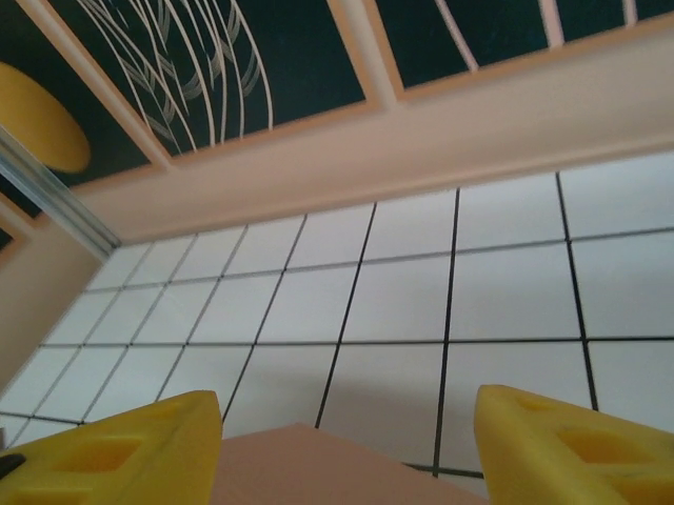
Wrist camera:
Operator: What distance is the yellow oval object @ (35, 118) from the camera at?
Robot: Approximately 60.8 centimetres.
